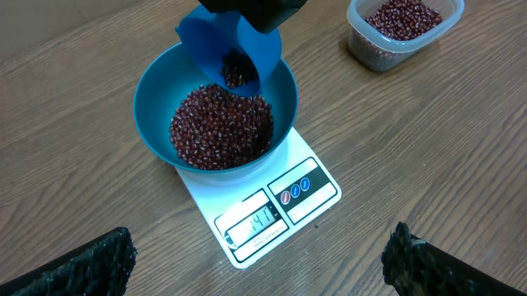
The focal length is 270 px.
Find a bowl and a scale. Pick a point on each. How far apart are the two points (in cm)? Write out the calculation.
Bowl: pixel (173, 76), depth ≈ 31.5 cm
Scale: pixel (258, 205), depth ≈ 30.9 cm
Gap in the image plane ≈ 18.1 cm
Depth gap = 31.5 - 30.9 = 0.6 cm
Total distance = sqrt(gap in the image plane^2 + depth gap^2) = sqrt(18.1^2 + 0.6^2) = 18.1 cm
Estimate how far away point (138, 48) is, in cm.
43.3
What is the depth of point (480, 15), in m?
0.47
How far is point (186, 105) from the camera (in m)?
0.33
